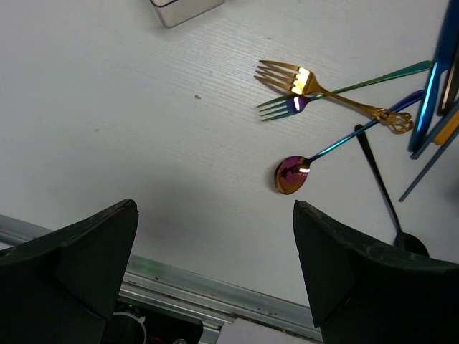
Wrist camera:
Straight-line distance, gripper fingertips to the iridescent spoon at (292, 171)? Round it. around 8 in
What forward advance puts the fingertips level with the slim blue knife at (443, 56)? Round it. around 9 in
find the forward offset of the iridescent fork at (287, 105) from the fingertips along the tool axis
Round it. around 7 in
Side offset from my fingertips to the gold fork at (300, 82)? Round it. right by 3 in
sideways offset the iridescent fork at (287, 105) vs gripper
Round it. right by 3 in
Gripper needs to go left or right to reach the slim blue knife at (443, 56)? right
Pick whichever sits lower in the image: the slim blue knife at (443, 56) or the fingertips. the fingertips
